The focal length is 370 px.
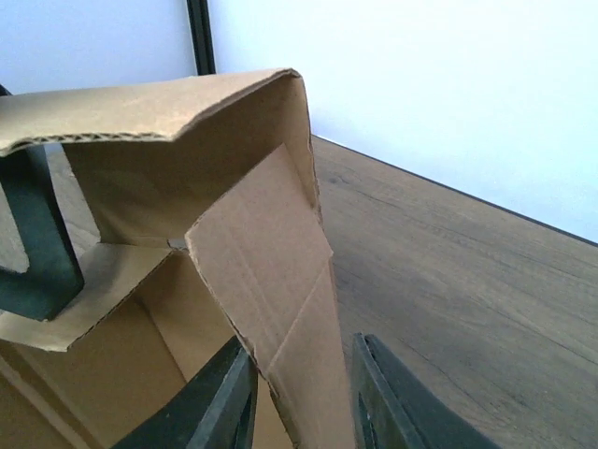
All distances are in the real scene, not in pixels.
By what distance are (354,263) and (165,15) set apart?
61.1 cm

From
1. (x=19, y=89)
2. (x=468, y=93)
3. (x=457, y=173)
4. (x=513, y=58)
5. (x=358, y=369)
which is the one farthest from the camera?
(x=19, y=89)

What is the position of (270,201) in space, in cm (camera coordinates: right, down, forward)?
(-0.7, -0.6, 9.4)

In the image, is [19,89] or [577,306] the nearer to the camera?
[577,306]

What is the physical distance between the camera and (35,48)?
55.7cm

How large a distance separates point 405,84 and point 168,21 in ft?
1.572

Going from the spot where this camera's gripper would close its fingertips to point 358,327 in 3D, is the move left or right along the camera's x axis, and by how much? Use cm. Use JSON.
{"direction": "right", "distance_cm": 5.2}

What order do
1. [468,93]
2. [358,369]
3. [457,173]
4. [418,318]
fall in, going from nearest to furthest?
[358,369] → [418,318] → [468,93] → [457,173]

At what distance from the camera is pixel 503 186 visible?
1.580ft

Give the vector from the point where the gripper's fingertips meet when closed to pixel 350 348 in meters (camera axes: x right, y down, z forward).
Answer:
(0.043, 0.069, 0.210)

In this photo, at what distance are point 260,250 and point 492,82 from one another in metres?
0.459

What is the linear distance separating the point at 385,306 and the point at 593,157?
0.968 ft

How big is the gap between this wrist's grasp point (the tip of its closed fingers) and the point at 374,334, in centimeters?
23.9

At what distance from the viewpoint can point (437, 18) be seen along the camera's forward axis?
0.441 m

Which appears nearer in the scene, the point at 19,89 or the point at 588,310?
the point at 588,310

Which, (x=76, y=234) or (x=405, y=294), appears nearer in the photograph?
(x=405, y=294)

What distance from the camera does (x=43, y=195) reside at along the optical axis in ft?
0.348

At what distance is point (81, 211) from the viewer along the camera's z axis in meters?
0.453

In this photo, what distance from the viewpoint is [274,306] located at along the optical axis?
0.287 ft

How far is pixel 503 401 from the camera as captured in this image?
0.270 metres

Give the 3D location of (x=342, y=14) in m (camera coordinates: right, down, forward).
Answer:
(0.065, -0.304, 0.523)

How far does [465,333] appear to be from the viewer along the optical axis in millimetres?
317

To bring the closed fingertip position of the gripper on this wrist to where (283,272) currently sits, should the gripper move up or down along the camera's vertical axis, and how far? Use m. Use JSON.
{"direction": "up", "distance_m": 0.022}

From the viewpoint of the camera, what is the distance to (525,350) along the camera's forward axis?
11.98 inches

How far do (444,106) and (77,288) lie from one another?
1.623 ft

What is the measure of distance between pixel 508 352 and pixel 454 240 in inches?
5.64

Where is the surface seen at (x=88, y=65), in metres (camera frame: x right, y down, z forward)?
(-0.359, -0.274, 0.620)
